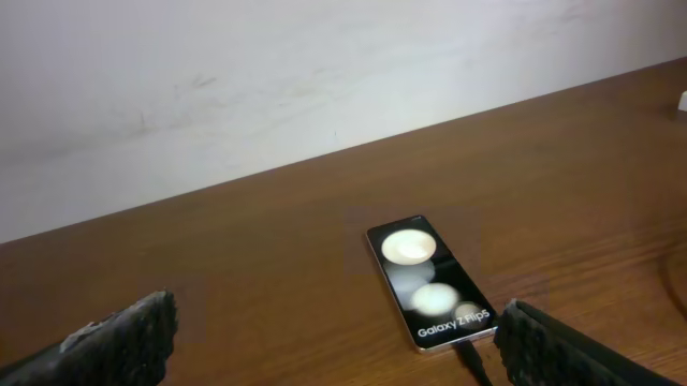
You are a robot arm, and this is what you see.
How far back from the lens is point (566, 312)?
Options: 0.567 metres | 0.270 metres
0.270 metres

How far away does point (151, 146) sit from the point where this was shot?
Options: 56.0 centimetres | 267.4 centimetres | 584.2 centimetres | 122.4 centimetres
56.0 centimetres

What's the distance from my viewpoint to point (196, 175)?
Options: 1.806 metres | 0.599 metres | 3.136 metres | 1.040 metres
0.599 metres

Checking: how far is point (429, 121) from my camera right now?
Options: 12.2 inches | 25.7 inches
25.7 inches

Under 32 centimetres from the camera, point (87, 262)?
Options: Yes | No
No

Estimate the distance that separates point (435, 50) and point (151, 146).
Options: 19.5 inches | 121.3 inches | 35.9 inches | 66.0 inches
19.5 inches

